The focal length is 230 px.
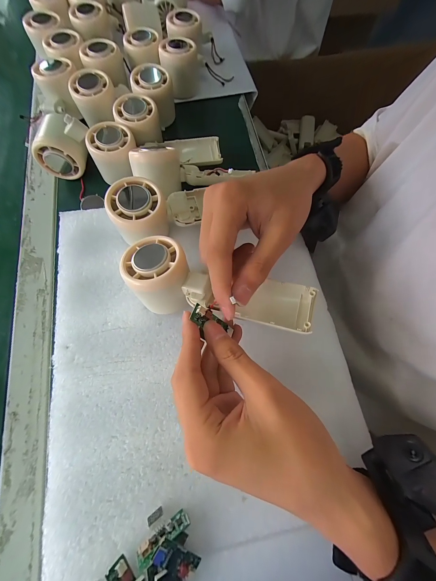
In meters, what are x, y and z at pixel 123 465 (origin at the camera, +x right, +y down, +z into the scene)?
(-0.078, 0.144, 0.189)

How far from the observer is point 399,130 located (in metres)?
0.217

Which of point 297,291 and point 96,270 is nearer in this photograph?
point 297,291

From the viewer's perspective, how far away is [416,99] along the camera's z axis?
200mm

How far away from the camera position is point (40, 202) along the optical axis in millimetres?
306

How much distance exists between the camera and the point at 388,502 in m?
0.146

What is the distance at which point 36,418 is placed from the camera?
0.741 ft

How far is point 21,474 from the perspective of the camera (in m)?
0.211

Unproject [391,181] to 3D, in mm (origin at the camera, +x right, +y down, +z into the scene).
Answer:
(171, -108, 228)

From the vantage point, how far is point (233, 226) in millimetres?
158

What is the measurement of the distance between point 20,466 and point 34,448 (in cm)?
1.7

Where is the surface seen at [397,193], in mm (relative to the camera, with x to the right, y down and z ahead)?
(171, -92, 219)

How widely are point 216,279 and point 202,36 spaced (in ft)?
1.526

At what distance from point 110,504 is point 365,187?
391 millimetres

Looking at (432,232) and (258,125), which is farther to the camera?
(258,125)

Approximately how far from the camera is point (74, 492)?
7.13 inches

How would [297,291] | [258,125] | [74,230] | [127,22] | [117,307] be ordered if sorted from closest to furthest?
[297,291], [117,307], [74,230], [127,22], [258,125]

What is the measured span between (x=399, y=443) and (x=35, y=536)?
0.979 feet

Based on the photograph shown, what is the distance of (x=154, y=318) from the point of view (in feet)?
0.761

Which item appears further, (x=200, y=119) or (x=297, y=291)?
(x=200, y=119)

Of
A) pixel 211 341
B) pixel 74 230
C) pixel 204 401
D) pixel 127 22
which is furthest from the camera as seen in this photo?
pixel 127 22

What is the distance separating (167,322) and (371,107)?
0.925 metres

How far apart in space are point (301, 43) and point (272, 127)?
0.179 meters
